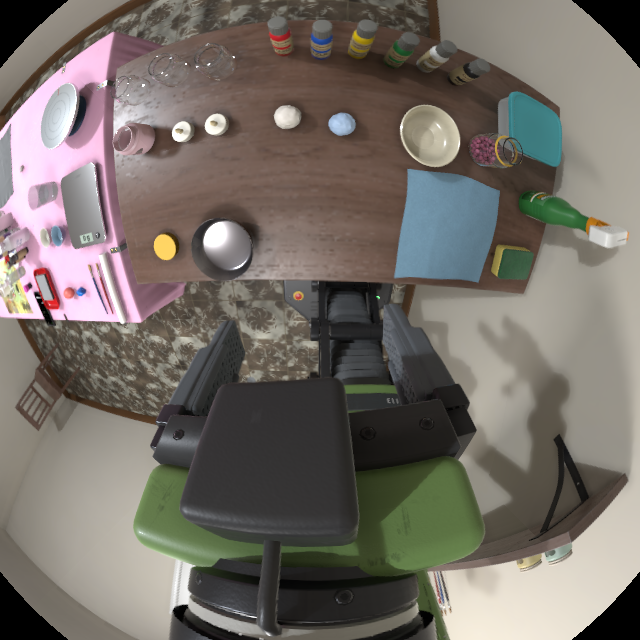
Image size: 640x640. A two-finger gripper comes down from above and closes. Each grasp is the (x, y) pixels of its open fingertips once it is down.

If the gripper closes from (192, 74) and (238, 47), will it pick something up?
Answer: Yes

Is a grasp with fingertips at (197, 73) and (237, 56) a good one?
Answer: Yes

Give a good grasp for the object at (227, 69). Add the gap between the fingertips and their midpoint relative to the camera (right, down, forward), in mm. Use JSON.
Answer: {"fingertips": [[196, 77], [234, 47]], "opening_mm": 73, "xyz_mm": [-152, -376, 189]}

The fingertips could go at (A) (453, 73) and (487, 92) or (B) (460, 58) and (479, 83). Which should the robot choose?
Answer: B

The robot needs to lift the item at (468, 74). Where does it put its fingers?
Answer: [[461, 57], [481, 83]]

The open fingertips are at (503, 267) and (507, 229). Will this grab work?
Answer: No

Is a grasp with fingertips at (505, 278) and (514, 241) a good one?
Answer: Yes

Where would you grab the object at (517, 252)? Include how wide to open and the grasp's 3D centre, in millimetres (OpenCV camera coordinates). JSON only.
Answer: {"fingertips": [[491, 276], [499, 241]], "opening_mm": 78, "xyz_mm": [359, -124, 401]}

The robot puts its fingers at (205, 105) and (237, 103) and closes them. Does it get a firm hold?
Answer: No

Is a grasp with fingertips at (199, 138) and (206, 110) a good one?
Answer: No

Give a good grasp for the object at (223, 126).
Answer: [[209, 140], [226, 109]]

